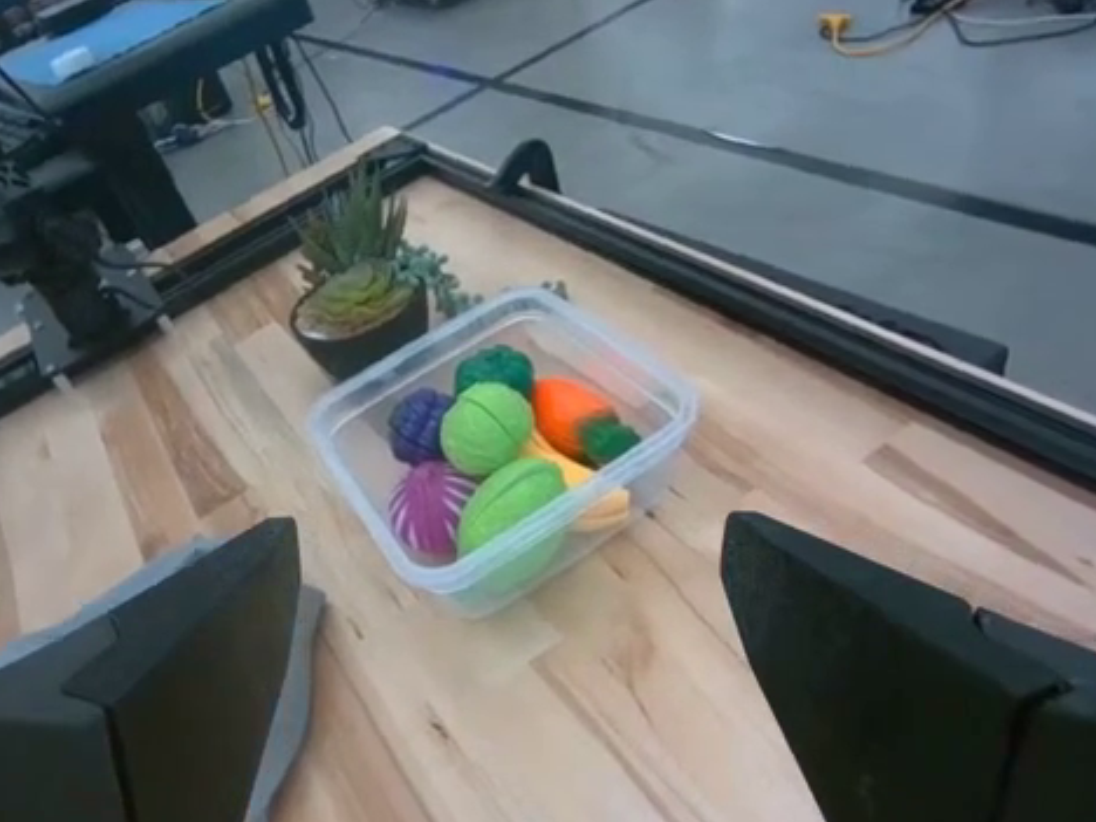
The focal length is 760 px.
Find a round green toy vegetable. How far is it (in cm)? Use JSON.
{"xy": [497, 364], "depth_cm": 45.3}
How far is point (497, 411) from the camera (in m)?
0.394
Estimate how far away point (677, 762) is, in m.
0.313
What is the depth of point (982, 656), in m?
0.063
